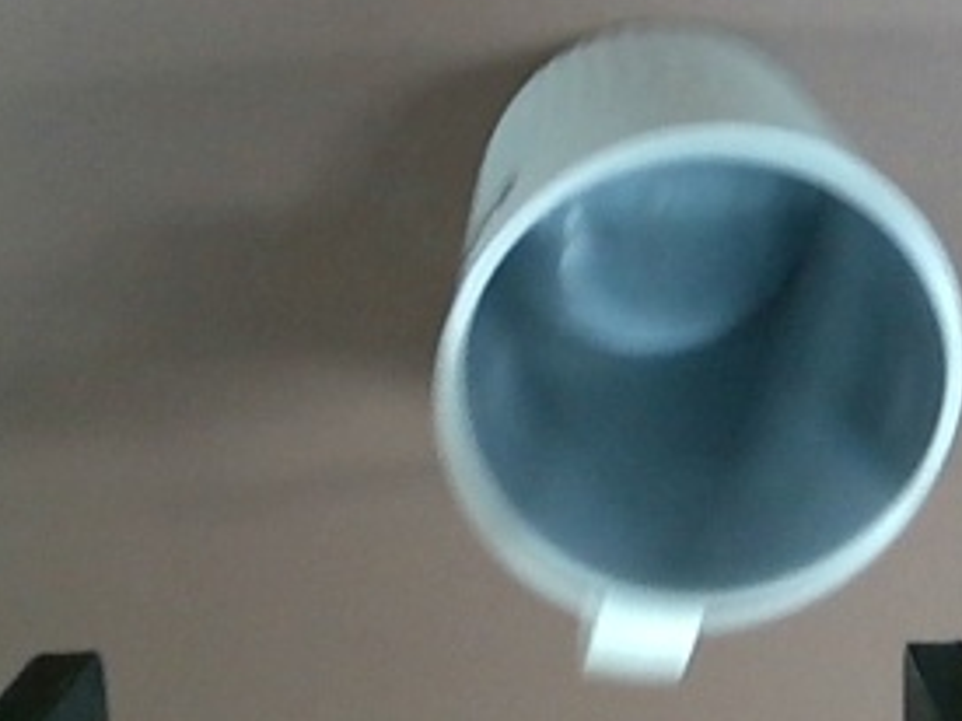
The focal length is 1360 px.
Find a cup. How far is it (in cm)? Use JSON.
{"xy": [704, 334], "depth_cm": 30.6}
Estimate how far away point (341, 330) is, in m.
0.31
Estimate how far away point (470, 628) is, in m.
0.34
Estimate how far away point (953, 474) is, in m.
0.33
